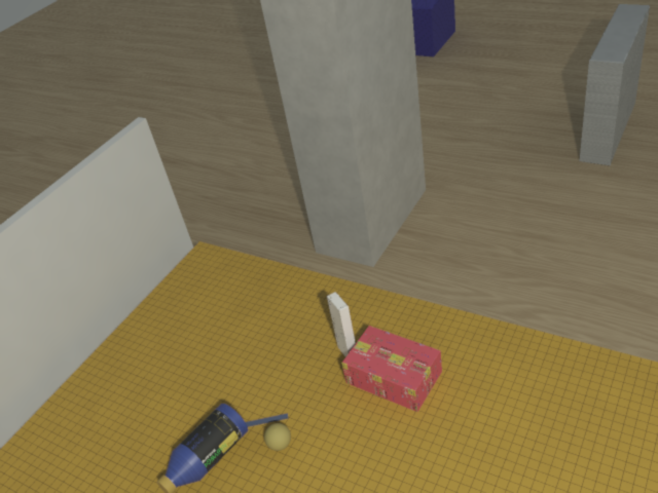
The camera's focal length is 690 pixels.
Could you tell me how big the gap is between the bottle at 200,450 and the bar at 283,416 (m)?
0.006 meters
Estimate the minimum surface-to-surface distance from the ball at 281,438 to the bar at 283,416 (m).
0.029 meters
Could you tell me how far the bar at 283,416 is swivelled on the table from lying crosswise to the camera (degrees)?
8°
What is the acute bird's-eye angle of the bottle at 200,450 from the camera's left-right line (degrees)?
50°
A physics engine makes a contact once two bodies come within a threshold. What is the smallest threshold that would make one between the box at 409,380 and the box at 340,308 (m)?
0.010 meters
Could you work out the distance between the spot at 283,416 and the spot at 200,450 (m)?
0.153 meters
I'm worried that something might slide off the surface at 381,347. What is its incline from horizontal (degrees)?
0°
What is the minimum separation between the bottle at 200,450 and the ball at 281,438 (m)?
0.031 meters
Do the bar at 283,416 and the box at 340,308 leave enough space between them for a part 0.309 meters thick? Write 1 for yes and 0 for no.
0
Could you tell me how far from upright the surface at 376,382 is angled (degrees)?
1°
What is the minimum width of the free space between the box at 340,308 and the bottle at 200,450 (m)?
0.216 meters
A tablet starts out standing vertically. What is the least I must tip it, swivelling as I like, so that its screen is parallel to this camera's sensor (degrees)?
40°
